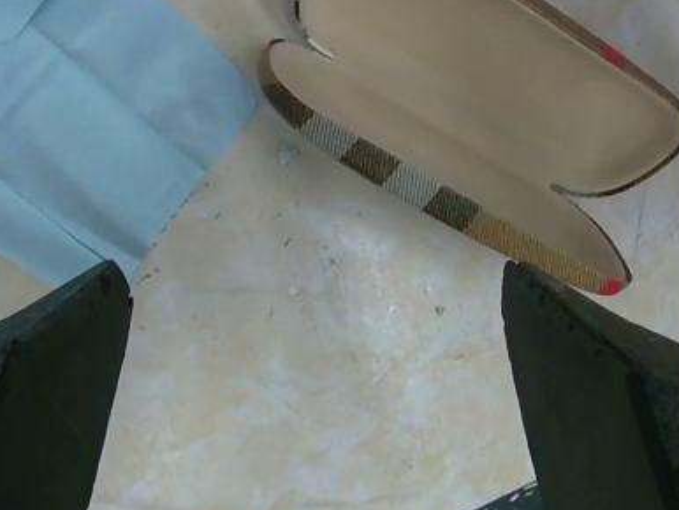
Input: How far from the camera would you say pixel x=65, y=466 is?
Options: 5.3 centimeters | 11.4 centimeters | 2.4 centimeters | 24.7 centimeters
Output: 11.4 centimeters
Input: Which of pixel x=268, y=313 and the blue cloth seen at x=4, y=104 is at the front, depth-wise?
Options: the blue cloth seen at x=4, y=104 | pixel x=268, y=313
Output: the blue cloth seen at x=4, y=104
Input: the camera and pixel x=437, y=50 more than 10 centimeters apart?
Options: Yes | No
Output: Yes
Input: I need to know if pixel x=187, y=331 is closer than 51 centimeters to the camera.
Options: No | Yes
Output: Yes
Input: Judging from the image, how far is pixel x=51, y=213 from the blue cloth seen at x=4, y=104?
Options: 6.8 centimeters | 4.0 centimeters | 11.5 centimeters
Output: 4.0 centimeters
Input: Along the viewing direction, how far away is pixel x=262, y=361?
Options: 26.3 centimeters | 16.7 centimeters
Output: 26.3 centimeters
